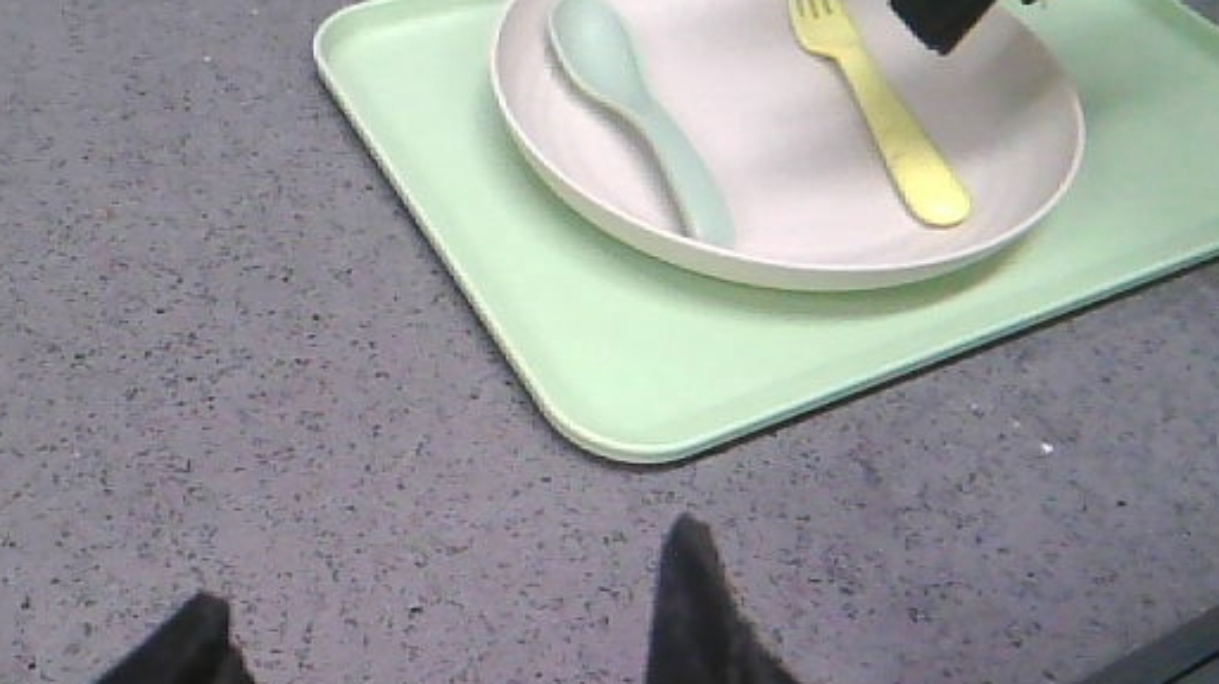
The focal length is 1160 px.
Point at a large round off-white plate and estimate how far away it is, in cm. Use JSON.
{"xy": [766, 110], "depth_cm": 47.6}
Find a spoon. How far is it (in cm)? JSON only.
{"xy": [588, 32], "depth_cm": 47.6}
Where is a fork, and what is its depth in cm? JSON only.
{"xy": [935, 198], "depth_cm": 43.3}
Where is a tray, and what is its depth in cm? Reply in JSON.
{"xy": [649, 359], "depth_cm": 38.9}
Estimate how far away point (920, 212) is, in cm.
43.0
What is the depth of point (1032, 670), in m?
0.32
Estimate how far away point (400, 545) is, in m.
0.34
